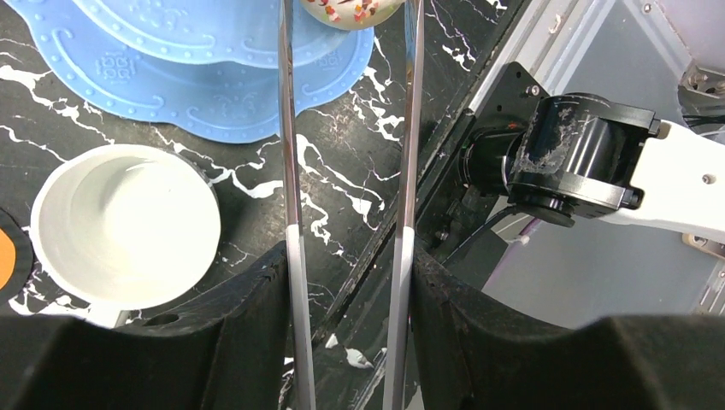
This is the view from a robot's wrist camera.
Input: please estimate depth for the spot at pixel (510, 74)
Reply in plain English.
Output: That's 364 mm.
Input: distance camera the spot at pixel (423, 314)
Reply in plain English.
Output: Looks like 106 mm.
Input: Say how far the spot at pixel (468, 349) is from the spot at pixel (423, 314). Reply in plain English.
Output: Looks like 40 mm.
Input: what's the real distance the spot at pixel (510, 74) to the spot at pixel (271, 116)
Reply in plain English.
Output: Approximately 242 mm.
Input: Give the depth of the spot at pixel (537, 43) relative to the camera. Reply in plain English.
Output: 379 mm, roughly.
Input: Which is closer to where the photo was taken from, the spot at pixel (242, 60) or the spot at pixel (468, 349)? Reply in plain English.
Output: The nearer one is the spot at pixel (468, 349).
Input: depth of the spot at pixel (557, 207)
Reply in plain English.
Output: Estimated at 248 mm.
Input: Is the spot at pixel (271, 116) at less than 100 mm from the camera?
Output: Nope.
